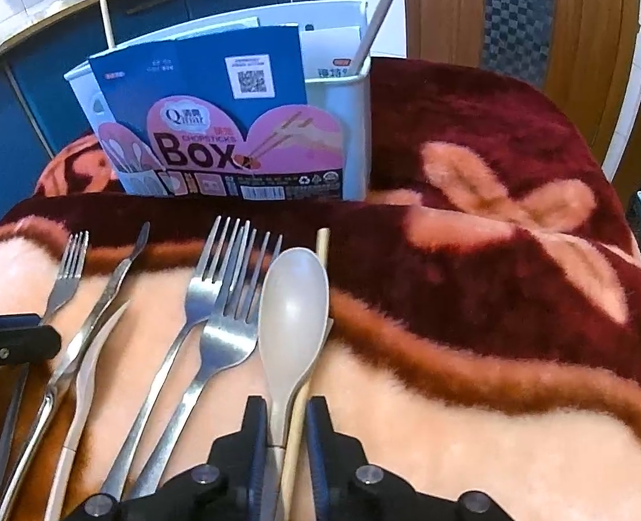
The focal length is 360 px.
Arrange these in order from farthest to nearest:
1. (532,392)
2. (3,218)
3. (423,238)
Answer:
(3,218) > (423,238) > (532,392)

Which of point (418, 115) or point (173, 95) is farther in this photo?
point (418, 115)

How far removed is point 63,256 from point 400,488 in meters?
0.246

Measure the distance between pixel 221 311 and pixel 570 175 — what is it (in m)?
0.269

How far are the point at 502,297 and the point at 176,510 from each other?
0.155 m

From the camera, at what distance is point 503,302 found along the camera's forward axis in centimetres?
15.0

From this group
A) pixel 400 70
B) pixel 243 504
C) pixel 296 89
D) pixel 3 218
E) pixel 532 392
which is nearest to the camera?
pixel 243 504

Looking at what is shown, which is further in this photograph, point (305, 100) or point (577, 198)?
point (577, 198)

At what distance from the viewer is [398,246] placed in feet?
0.582

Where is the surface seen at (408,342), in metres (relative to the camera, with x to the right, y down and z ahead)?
(0.037, 0.033, 0.141)

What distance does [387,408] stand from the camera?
12.3 centimetres

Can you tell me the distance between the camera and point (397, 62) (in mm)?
398

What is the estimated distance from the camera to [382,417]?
0.120 m

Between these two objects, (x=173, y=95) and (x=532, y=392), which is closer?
(x=532, y=392)

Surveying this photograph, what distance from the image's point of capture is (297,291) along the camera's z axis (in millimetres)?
145

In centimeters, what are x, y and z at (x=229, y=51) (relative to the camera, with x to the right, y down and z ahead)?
(-3.8, -9.6, 13.7)

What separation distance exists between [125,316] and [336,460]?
0.135 meters

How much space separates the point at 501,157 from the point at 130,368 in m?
0.277

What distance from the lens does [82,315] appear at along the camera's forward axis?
0.165 m

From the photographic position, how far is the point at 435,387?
0.415 ft

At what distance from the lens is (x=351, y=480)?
0.070m

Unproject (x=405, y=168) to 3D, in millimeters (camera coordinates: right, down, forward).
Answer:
(62, -67, 245)

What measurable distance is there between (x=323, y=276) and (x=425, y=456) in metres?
0.082
